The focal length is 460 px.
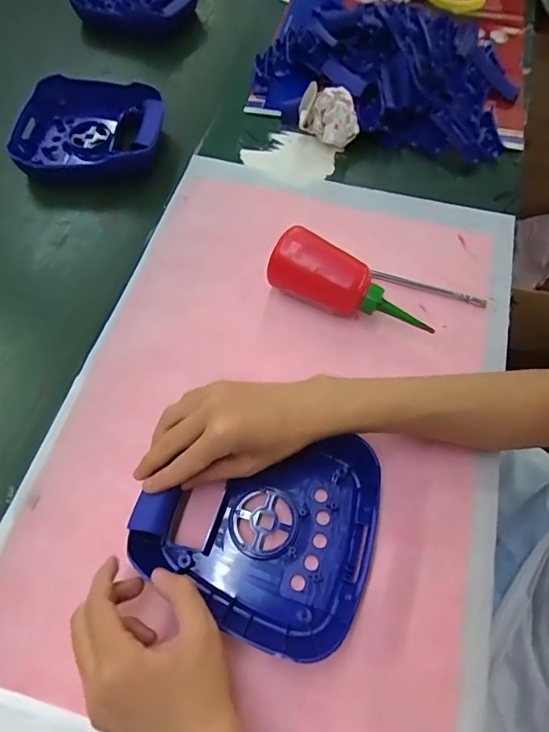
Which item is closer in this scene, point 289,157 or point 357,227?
point 357,227

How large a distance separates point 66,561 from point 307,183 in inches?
19.36

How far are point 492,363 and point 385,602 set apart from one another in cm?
25.4

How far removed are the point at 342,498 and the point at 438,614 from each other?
111 mm

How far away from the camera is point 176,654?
0.28m

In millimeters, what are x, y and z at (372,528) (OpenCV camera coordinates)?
(79, 131, 373)

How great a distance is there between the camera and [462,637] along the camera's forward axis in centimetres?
34.5

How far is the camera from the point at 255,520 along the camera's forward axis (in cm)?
38.4

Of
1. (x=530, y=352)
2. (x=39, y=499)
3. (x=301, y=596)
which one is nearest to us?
(x=301, y=596)

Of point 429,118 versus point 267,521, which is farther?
point 429,118

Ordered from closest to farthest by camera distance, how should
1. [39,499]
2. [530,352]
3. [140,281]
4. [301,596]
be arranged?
[301,596] < [39,499] < [140,281] < [530,352]

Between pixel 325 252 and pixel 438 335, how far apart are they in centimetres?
14.7

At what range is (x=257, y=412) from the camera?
0.34 meters

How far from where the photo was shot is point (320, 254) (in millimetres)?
456

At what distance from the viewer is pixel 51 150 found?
610 mm

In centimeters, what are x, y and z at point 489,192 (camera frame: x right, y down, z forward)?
(26.9, -21.7, 58.1)

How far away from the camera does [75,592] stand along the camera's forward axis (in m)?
0.37

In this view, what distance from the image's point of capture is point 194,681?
0.27m

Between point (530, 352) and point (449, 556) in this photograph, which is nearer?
point (449, 556)

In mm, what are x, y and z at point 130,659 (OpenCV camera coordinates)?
(-84, 172, 272)

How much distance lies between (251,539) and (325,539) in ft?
0.20

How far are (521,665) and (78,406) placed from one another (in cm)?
48.2

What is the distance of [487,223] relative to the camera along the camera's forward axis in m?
0.55
